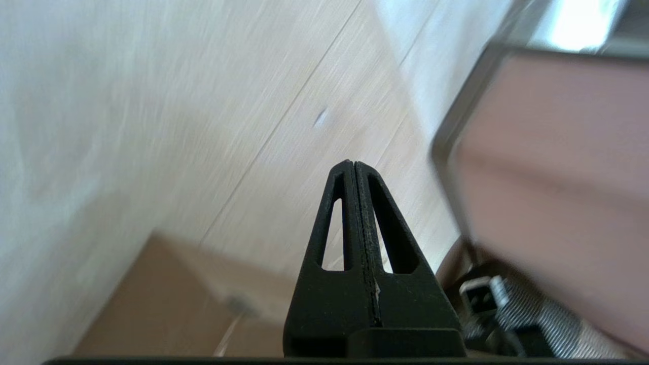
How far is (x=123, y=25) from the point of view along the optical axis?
19.7 cm

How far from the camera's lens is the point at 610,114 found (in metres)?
0.430

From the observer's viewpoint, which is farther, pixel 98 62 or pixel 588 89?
pixel 588 89

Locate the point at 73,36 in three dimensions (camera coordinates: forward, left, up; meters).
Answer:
(0.182, 0.142, 0.085)

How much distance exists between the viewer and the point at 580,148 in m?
0.434

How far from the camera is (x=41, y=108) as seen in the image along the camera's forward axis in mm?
185

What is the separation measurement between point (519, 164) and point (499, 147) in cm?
3.9

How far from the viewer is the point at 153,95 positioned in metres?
0.223

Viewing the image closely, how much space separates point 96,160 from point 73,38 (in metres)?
0.074

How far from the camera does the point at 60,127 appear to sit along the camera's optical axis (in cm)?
19.4

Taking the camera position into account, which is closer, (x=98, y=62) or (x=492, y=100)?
(x=98, y=62)

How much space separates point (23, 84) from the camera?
175mm

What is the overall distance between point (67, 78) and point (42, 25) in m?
0.028

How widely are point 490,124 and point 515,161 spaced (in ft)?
0.227

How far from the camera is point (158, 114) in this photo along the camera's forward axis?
0.230m

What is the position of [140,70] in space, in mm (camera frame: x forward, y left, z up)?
(213, 121, 77)

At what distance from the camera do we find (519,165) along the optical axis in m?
0.502

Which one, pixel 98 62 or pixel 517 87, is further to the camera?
pixel 517 87

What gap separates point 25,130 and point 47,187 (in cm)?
3.7

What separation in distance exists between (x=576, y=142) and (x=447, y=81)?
0.639 feet

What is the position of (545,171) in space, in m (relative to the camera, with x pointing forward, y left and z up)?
(0.475, -0.321, 0.025)
